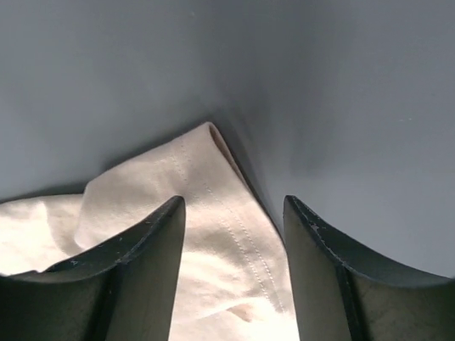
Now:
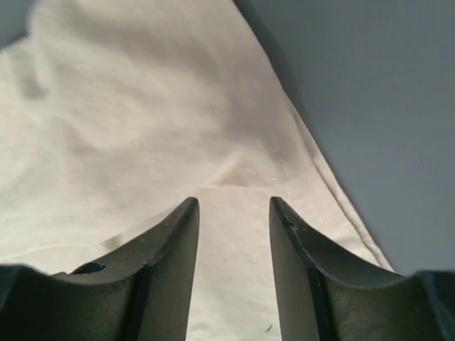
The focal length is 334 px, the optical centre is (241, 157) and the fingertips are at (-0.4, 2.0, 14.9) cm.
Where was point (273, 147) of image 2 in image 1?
[278, 302]
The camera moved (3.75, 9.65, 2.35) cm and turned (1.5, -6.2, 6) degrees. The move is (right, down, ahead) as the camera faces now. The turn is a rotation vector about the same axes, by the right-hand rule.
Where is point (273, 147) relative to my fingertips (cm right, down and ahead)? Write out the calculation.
In image 1: (278, 302)
Lens distortion: small
With the camera's turn undone = (278, 302) rotated by (-1.5, 6.2, -6) degrees = (332, 309)
Parallax in y = 309 - 147 = 162 px
Pixels from centre = 309 - 157 = 152 px
Depth = (focal length × move down - pixels from centre × move ahead) / parallax = (334 × 9.65 - 152 × 2.35) / 162 = (3223.1 - 357.2) / 162 = 2865.9 / 162 = 17.7 cm
Right of the camera = (x - centre x) × depth / focal length = (273 - 241) × 17.7 / 334 = 1.7 cm
Down from the camera = (y - centre y) × depth / focal length = (147 - 157) × 17.7 / 334 = -0.5 cm
Offset = (right, down, depth) - fingertips = (1.7, -0.5, 17.7) - (-0.4, 2.0, 14.9) = (2.1, -2.5, 2.8) cm
Between the fingers? no
